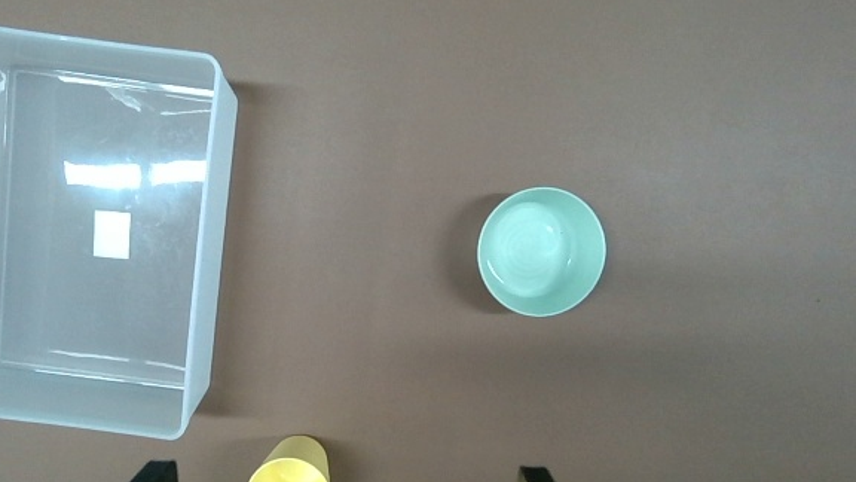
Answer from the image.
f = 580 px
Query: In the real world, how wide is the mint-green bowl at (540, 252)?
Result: In reality, the mint-green bowl at (540, 252) is 119 millimetres wide.
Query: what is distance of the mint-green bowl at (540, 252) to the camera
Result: Seen from the camera, the mint-green bowl at (540, 252) lies at a depth of 574 millimetres.
